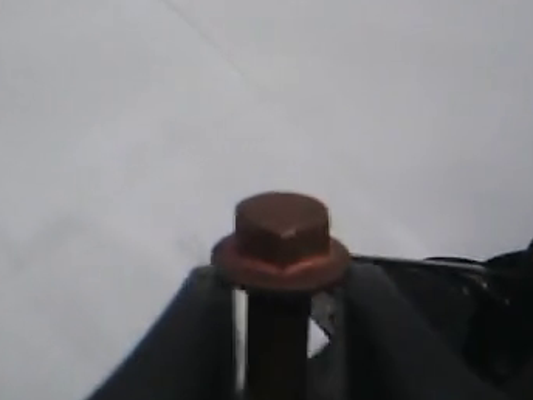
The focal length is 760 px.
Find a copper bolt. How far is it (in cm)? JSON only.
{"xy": [279, 234], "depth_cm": 10.7}
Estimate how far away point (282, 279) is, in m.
0.11
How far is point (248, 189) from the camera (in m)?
0.59
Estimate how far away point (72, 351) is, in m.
0.41
